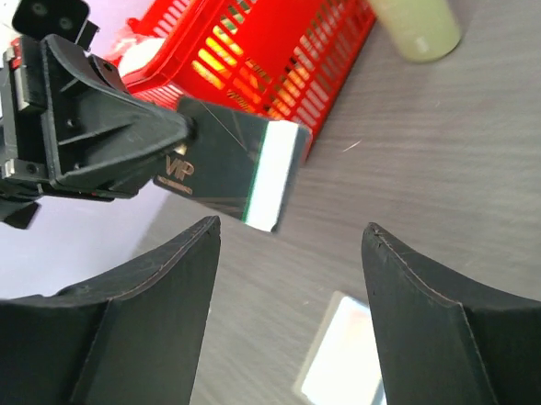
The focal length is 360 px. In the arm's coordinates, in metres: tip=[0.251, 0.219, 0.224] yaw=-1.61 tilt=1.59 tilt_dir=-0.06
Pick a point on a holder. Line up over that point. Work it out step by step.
Holder: at (345, 365)
Going straight down, the gripper lands at: (464, 350)
Error right in the picture ≈ -0.104 m
Error up in the picture ≈ 0.005 m (as if seen from straight overhead; perspective puts the point's pixel below the landing spot)
Picture right, in the arm's axes = (cos(yaw), sin(yaw)) = (cos(-1.61), sin(-1.61)) = (-0.039, -0.999)
Picture up, in the arm's axes = (-sin(yaw), cos(yaw)) = (0.999, -0.039)
Move = error right × picture right + error up × picture up = -0.104 × (-0.039, -0.999) + 0.005 × (0.999, -0.039) = (0.009, 0.104) m
Target = tip + move = (0.251, 0.219) + (0.009, 0.104) = (0.260, 0.323) m
Distance to move = √(0.009² + 0.104²) = 0.104 m
Already lined up (within 0.02 m)? 0.104 ≥ 0.02, so no
